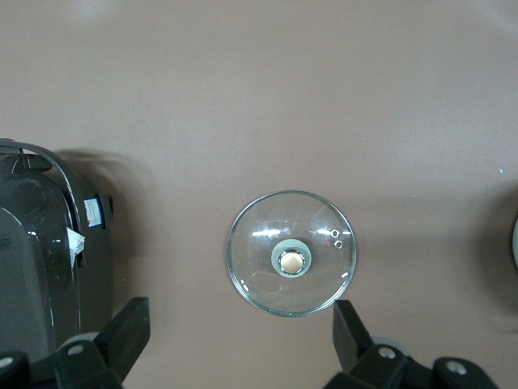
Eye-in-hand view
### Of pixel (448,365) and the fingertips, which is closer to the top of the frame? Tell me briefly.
The fingertips are closer to the top edge than pixel (448,365).

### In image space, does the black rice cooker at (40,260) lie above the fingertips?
Yes.

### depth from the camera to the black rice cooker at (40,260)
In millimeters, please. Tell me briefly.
Maybe 432 mm.

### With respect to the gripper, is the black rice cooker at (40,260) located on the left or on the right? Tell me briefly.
Should be left.

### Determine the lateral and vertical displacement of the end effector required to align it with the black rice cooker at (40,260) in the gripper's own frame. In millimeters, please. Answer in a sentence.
It's 297 mm to the left and 48 mm down.

